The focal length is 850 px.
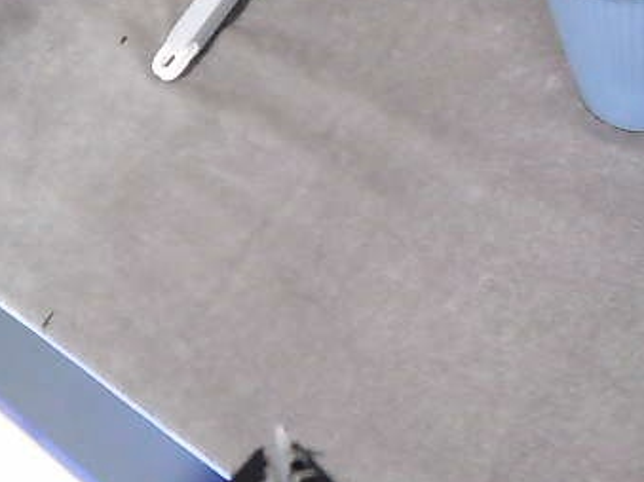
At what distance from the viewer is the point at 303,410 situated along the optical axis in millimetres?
363

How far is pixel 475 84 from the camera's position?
39.6 cm

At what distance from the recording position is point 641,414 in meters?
0.322

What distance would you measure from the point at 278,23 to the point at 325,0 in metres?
0.026

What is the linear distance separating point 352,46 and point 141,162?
12.1 cm

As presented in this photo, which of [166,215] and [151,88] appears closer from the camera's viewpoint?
[166,215]

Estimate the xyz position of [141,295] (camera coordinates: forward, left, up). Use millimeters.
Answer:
(410, 87, -26)

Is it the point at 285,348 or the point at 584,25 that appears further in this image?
the point at 285,348

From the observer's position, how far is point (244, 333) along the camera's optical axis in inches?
15.19

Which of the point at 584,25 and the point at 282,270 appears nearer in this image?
the point at 584,25

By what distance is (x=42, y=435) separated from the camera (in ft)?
1.309

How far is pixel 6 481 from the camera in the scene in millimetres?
395

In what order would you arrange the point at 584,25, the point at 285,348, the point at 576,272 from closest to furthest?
the point at 584,25 < the point at 576,272 < the point at 285,348

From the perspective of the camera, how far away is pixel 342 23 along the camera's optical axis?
43.1cm

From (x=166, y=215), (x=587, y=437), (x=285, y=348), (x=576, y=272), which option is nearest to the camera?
(x=587, y=437)

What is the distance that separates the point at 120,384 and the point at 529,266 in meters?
0.192

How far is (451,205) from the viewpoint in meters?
0.377

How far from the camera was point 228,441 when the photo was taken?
14.50 inches

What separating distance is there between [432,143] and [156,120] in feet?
0.482

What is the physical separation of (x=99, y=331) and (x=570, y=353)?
0.217m

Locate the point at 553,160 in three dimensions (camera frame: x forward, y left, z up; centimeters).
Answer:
(37.1, -9.8, 3.4)

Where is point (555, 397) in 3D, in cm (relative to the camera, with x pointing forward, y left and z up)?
(33.4, -9.1, -6.1)

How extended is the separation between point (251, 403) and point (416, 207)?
113 mm
